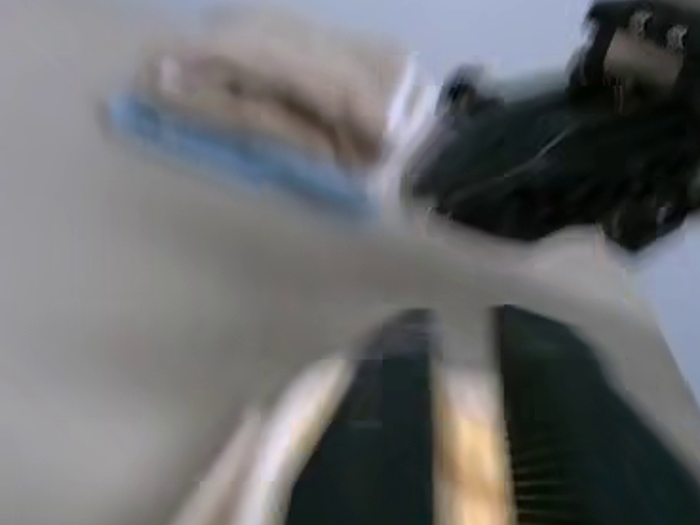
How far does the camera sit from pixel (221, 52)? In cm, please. 39.4
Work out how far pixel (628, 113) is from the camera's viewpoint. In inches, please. 7.3
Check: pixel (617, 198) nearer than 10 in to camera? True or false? true
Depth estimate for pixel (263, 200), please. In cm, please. 41.9
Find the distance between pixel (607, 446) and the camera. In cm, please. 6.7
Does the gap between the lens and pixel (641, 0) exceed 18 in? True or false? false
